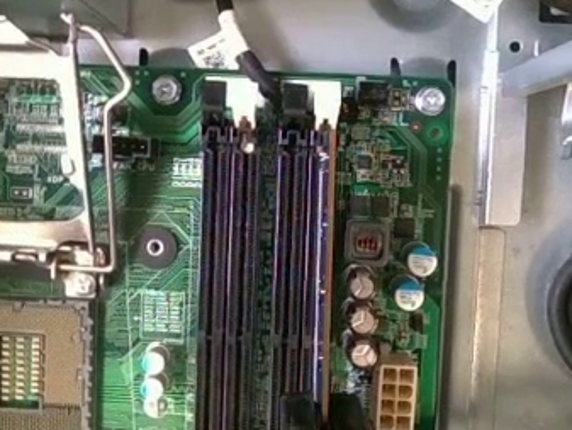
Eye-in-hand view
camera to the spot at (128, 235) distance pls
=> approximately 187 mm
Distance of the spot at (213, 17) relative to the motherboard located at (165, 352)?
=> approximately 96 mm
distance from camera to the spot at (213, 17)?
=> approximately 192 mm
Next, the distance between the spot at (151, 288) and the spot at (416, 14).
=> approximately 109 mm
